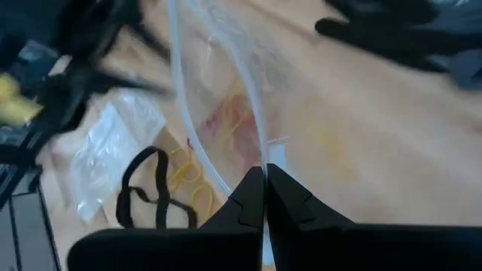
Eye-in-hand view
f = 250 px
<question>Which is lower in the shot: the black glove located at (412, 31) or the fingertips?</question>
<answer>The fingertips.</answer>
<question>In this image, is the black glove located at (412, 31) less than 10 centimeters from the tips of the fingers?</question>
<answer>No.</answer>
